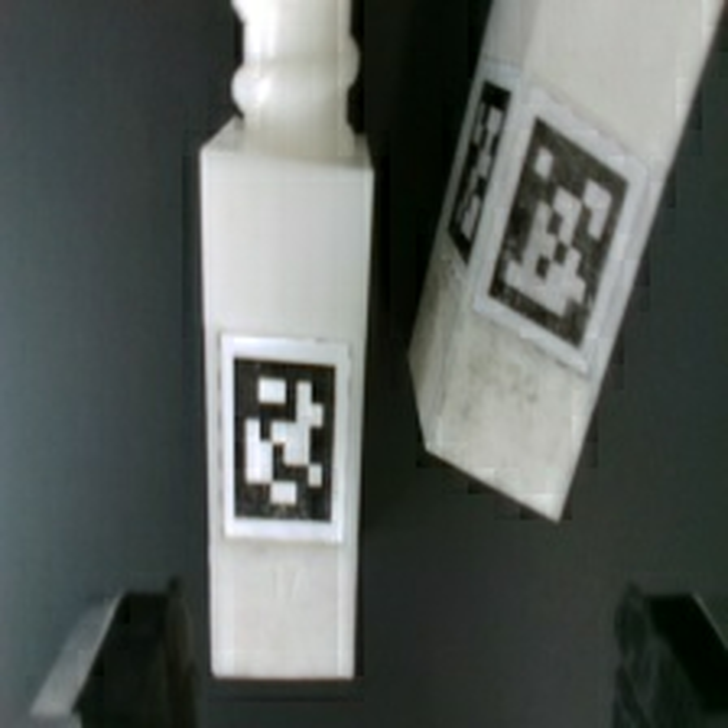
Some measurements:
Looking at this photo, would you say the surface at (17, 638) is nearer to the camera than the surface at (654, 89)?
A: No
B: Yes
A: No
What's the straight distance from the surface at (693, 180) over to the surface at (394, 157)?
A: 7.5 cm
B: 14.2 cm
A: 7.5 cm
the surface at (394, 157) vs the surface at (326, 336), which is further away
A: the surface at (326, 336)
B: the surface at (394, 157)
B: the surface at (394, 157)
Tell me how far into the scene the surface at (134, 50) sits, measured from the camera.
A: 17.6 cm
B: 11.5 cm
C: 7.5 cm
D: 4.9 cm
B: 11.5 cm
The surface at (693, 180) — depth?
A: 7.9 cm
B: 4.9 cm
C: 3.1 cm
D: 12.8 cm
D: 12.8 cm
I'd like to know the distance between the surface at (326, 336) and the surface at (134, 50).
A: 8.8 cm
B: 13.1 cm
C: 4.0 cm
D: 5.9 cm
D: 5.9 cm
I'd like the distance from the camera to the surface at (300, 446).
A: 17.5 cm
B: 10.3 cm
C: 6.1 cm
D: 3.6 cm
B: 10.3 cm
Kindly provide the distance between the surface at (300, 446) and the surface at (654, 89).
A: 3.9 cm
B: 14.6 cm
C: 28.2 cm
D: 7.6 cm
D: 7.6 cm
